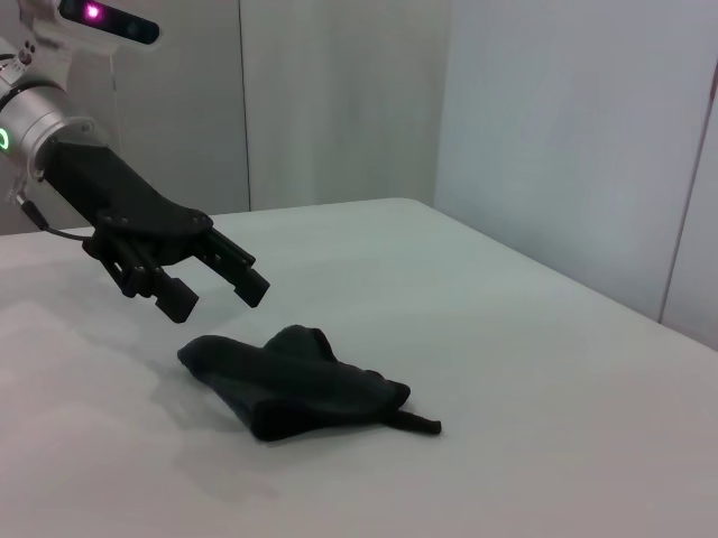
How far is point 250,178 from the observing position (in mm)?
2037

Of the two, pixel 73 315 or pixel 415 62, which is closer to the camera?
pixel 73 315

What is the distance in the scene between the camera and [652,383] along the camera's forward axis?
476mm

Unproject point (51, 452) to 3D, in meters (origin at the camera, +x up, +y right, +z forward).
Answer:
(-0.101, -0.175, 0.380)

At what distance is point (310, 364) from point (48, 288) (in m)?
0.29

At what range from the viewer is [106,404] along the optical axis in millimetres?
425

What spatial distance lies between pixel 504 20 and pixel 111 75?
1.28 metres

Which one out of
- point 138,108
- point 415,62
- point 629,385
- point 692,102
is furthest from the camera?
point 138,108

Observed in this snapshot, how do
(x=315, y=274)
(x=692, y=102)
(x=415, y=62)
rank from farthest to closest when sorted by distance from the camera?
(x=415, y=62) > (x=315, y=274) > (x=692, y=102)

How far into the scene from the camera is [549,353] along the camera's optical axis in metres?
0.51

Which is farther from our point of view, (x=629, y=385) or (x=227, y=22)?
(x=227, y=22)

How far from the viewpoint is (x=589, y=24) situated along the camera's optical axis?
0.64 m

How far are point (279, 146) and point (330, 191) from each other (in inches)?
13.08

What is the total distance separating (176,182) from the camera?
75.10 inches

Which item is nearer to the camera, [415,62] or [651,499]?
[651,499]

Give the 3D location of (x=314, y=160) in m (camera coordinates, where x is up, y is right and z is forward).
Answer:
(0.259, -0.121, 1.592)

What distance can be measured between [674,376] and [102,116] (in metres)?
1.61

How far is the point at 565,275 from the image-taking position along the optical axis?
706mm

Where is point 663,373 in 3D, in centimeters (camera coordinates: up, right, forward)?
(-7.4, 21.2, 49.0)

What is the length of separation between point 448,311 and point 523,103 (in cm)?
28.8

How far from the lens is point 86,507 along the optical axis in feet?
1.12

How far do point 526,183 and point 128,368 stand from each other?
1.531 ft

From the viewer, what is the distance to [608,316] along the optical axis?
574 mm
